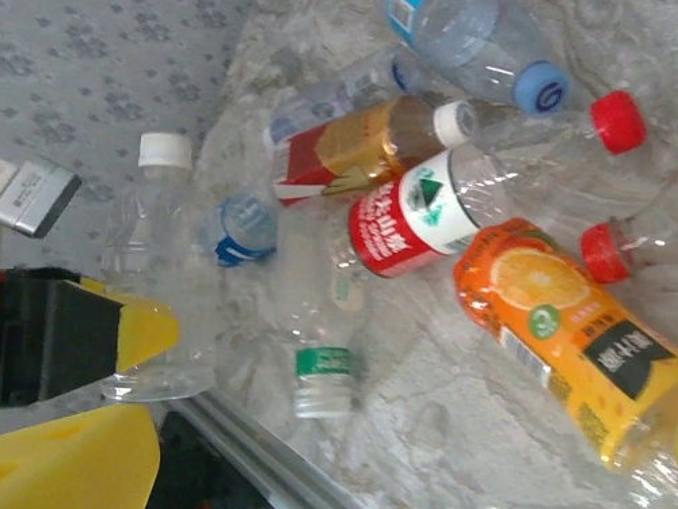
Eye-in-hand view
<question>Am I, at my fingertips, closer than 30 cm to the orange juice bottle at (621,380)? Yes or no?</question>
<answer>Yes</answer>
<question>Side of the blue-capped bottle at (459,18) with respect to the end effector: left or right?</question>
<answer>Right</answer>
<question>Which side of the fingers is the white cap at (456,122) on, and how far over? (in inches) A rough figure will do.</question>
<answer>Right 1 in</answer>
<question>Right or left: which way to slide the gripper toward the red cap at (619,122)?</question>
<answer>Right</answer>
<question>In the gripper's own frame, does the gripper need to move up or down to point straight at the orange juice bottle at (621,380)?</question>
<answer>Down</answer>
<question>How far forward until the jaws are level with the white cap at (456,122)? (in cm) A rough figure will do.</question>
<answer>Roughly 27 cm</answer>
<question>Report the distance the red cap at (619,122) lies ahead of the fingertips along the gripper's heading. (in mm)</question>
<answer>Roughly 198 mm</answer>
